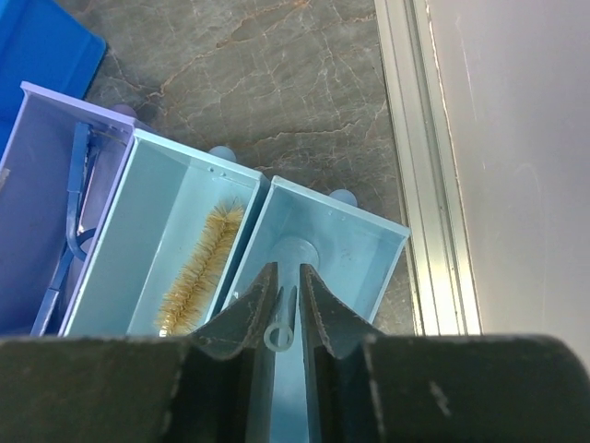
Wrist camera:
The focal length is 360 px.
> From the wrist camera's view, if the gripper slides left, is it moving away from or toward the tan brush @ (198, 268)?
toward
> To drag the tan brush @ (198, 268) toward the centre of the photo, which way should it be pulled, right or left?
right
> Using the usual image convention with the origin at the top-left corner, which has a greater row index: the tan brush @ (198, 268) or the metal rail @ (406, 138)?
the tan brush
